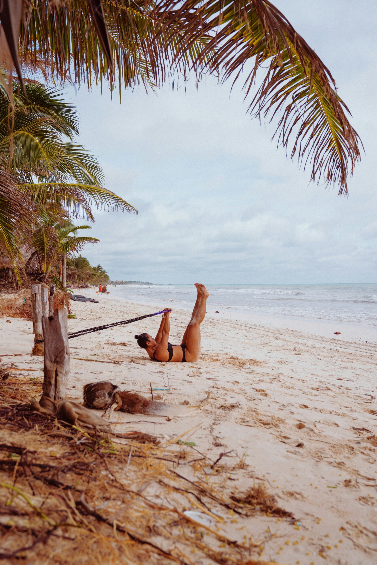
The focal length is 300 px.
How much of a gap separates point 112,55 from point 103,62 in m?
0.22

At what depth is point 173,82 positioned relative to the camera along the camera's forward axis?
248cm

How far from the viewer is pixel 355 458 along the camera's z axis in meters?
2.24

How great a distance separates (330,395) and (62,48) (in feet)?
14.4

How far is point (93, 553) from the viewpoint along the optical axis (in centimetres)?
112

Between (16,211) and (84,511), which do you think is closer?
(84,511)

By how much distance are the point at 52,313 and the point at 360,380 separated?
5.94m

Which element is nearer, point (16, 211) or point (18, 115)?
point (16, 211)

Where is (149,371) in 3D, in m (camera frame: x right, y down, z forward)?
(-0.53, 1.22, 4.10)

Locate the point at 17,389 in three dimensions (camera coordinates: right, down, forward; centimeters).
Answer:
(-153, 96, 269)

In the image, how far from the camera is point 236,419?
2.72m

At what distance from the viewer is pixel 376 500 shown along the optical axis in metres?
1.77

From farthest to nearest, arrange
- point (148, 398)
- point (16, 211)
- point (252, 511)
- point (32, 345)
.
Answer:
point (32, 345) → point (16, 211) → point (148, 398) → point (252, 511)

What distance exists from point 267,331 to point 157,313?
6.46m

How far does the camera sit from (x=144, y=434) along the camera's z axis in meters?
2.13

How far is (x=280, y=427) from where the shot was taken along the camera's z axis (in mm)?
2656

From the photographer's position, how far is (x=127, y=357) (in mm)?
4840

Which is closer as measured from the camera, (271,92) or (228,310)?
(271,92)

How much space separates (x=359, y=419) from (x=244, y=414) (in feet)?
3.85

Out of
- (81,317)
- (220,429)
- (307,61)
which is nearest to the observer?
(307,61)

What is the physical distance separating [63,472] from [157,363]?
125 inches

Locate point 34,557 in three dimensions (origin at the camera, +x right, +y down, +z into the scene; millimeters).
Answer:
(-542, 968, 1056)

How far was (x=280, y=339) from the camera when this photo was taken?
8.34 metres
